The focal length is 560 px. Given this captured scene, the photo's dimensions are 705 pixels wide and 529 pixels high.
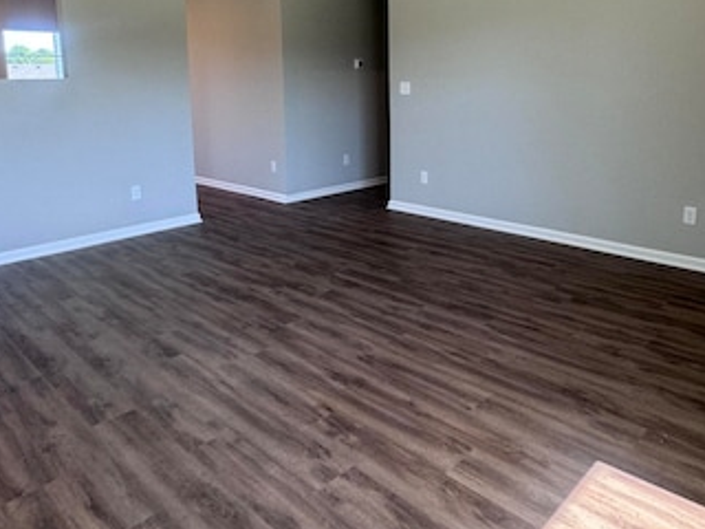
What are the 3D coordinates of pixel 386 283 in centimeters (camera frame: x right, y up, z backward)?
(23, -8, -370)

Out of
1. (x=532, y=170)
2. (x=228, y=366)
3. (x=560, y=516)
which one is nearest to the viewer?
(x=560, y=516)

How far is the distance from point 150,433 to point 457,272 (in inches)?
87.4

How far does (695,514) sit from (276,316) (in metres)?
2.12

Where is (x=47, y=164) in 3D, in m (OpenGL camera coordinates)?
(-2.30, 0.79, -4.27)

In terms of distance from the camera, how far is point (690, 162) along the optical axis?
353cm

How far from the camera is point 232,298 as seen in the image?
353cm

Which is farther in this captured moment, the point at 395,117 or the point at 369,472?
the point at 395,117

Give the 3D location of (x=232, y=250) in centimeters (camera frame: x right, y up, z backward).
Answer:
(-92, 16, -444)

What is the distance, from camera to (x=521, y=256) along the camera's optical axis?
13.5 ft

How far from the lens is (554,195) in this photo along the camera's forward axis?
430 cm

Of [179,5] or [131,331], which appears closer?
[131,331]

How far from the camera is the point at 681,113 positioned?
347 cm

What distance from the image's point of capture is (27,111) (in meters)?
4.07

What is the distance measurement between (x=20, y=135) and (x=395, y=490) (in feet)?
12.2

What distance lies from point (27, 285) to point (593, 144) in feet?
13.1

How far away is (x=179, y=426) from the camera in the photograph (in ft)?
7.64

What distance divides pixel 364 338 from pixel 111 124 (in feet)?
9.64

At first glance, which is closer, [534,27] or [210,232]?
[534,27]

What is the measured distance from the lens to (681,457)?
204 cm

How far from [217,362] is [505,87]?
3077mm

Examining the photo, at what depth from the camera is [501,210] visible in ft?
15.4

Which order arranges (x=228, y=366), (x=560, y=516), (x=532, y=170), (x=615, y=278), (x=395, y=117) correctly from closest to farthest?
(x=560, y=516), (x=228, y=366), (x=615, y=278), (x=532, y=170), (x=395, y=117)
